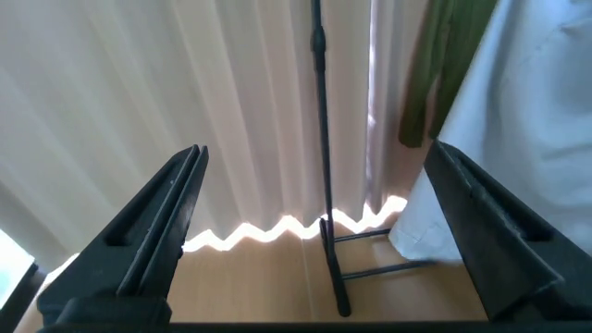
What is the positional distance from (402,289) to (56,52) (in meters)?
1.196

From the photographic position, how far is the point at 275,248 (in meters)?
1.173

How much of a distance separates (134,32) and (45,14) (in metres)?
0.185

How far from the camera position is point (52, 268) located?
1.274m

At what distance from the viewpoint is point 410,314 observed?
37.41 inches

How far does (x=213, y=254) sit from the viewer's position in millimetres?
1188

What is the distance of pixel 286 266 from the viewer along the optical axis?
1116mm

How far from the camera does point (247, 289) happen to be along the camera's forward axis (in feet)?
3.530

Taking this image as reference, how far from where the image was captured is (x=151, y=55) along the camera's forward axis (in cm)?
71.3

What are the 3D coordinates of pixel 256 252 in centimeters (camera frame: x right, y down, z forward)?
(-14.5, 33.2, 117.2)

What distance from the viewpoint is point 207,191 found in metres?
1.037

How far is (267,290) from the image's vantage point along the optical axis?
106.3cm

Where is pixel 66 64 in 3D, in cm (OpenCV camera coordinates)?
(-55.2, -24.9, 71.9)

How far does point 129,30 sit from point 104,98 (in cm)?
21.2

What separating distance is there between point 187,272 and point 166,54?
80.9 centimetres

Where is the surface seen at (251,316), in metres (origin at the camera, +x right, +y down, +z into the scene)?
(-0.144, 0.506, 1.007)

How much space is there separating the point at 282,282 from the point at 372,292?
0.313 meters

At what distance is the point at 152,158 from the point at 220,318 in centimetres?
58.3
